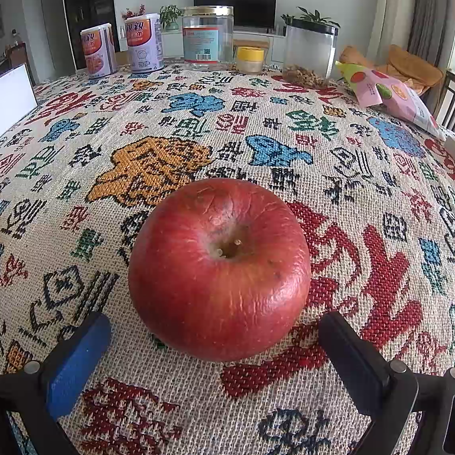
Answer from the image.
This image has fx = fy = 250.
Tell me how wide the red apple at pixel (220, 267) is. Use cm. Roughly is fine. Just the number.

6

